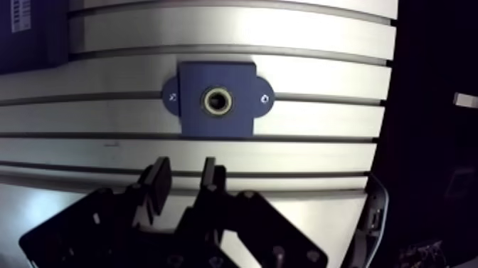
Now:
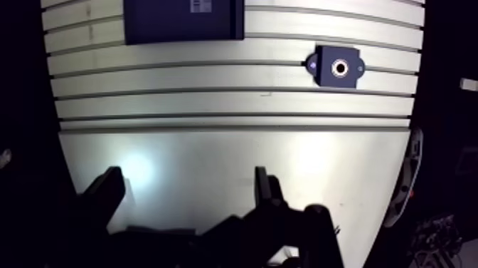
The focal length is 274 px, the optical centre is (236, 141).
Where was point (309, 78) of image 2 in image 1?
[174, 119]
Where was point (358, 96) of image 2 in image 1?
[267, 145]
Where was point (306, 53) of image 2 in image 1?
[164, 76]
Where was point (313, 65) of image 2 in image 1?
[173, 97]
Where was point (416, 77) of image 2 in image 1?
[382, 108]
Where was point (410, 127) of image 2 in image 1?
[366, 189]
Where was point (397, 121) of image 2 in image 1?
[345, 181]
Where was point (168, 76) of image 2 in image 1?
[5, 117]
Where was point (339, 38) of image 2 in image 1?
[225, 46]
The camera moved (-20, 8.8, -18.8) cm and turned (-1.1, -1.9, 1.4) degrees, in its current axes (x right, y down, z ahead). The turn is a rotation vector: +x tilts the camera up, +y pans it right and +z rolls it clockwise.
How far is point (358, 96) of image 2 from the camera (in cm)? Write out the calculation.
In image 1: (267, 145)
Lens distortion: too large to triangulate
Estimated depth ≈ 50.4 cm
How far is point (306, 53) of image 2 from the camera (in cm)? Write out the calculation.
In image 1: (164, 76)
Lens distortion: too large to triangulate
Estimated depth ≈ 46.9 cm
